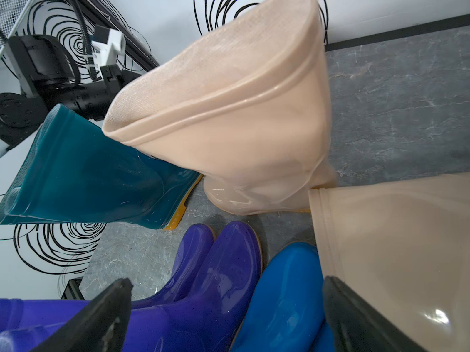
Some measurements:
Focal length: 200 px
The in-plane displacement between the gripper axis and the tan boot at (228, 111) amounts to zero millimetres to the left and sixty-eight millimetres up.
